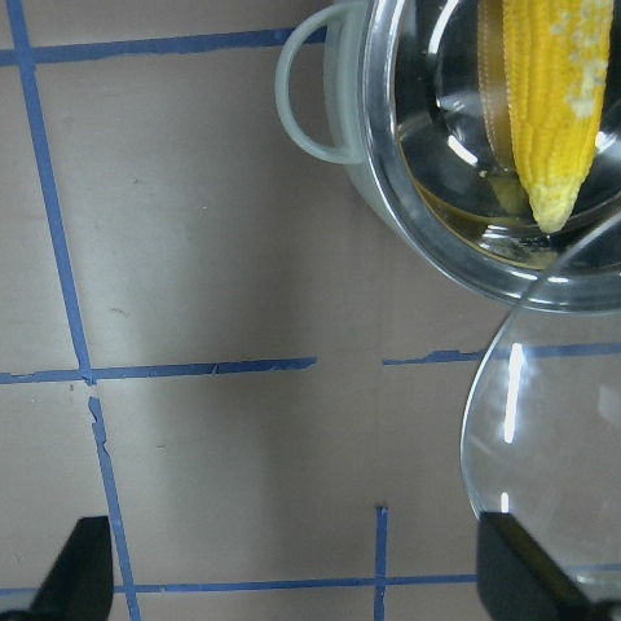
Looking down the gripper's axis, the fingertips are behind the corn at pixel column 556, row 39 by 155 millimetres.
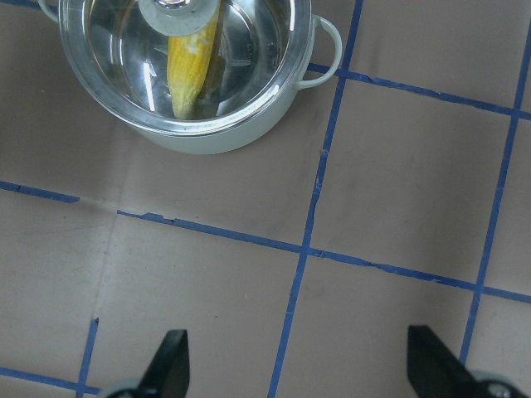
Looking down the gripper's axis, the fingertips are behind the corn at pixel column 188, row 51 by 268 millimetres.
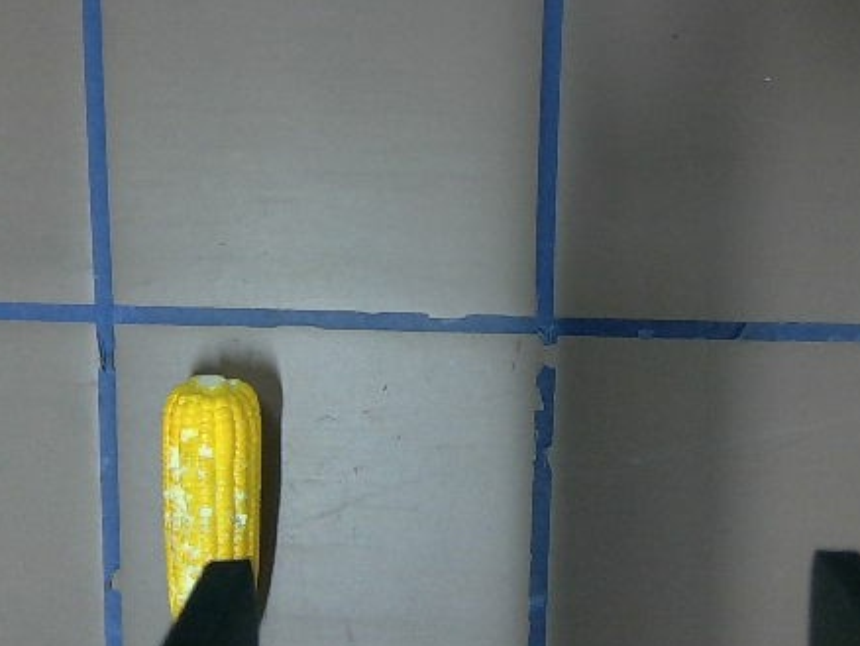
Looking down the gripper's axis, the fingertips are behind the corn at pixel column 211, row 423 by 286 millimetres.
